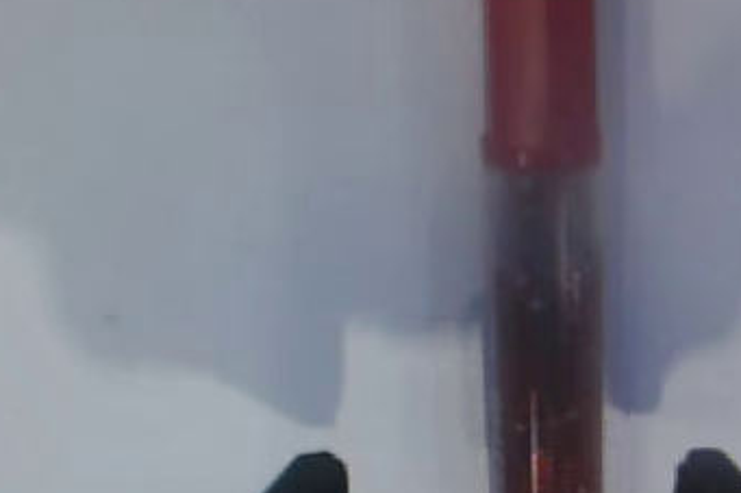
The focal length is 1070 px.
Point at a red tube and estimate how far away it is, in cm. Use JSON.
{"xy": [542, 148], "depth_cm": 12.1}
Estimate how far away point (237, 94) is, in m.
0.128
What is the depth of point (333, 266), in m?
0.136
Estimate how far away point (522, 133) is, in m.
0.121
